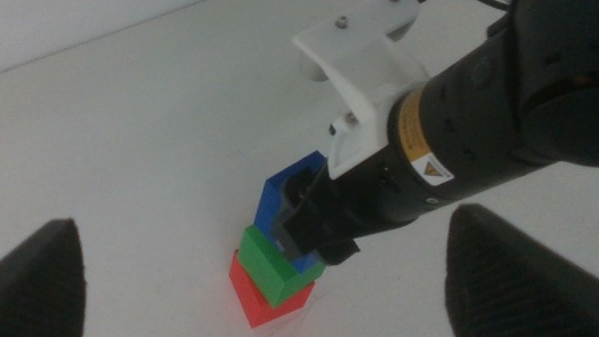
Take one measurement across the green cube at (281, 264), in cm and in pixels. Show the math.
True size ≈ 5.9 cm
Opposite edges: (253, 225), (300, 290)
Size in pixels = sqrt((300 - 253)^2 + (290 - 225)^2) = 80 px
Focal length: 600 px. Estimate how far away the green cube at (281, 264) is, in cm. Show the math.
Distance from the camera = focal length * true size / size in pixels = 600 * 5.9 / 80 = 44.2 cm
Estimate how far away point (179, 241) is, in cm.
56.2
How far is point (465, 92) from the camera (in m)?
0.244
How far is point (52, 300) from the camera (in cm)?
10.1
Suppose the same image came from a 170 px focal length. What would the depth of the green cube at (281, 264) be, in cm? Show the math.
Distance from the camera = focal length * true size / size in pixels = 170 * 5.9 / 80 = 12.5 cm
